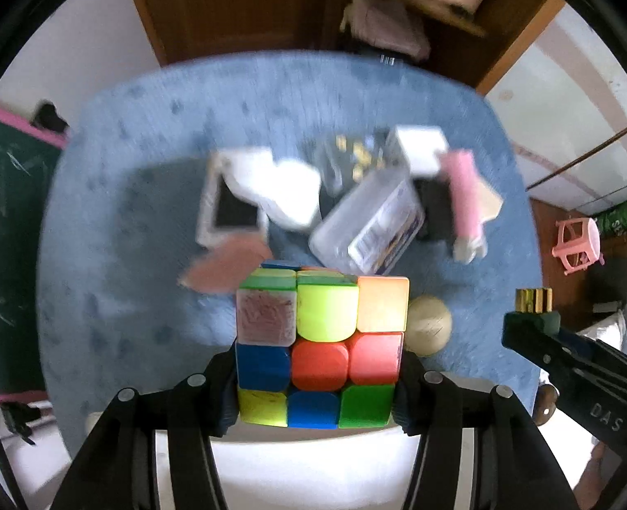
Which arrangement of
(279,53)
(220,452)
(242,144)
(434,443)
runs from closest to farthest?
1. (434,443)
2. (220,452)
3. (242,144)
4. (279,53)

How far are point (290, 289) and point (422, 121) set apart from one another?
0.854ft

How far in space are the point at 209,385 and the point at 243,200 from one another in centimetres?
14.6

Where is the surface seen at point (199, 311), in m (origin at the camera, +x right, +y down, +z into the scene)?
(-0.086, 0.043, 0.175)

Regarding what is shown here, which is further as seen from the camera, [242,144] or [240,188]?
[242,144]

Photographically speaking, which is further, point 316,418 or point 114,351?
point 114,351

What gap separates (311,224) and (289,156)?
0.232 ft

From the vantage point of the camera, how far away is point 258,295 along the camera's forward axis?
0.245 feet

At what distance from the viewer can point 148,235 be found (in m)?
0.182

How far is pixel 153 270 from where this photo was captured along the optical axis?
177 mm

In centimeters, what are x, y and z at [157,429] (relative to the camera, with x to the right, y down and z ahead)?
(-5.2, 5.7, 5.7)

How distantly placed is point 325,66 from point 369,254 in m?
0.238

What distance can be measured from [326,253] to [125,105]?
1.011 feet

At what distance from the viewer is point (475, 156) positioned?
23.5 cm

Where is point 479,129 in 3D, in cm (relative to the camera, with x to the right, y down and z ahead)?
(21.6, -16.6, 24.7)

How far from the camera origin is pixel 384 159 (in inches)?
8.54

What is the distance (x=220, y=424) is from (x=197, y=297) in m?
0.132

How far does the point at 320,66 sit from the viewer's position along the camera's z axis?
0.786 ft

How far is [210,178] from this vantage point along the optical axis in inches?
7.64

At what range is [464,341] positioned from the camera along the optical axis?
7.48 inches

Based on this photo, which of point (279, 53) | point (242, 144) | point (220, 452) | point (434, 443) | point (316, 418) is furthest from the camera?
point (279, 53)

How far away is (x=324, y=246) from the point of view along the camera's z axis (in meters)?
0.171

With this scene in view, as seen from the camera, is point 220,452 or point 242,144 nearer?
point 220,452
